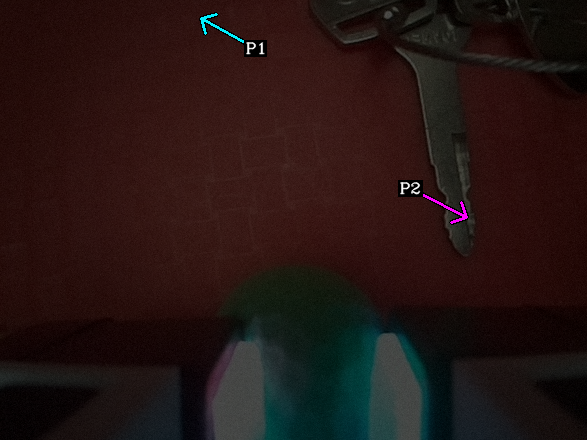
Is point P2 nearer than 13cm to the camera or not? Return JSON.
{"result": true}
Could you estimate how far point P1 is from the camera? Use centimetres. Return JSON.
{"result_cm": 9.3}
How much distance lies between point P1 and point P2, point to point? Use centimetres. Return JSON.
{"result_cm": 8.4}
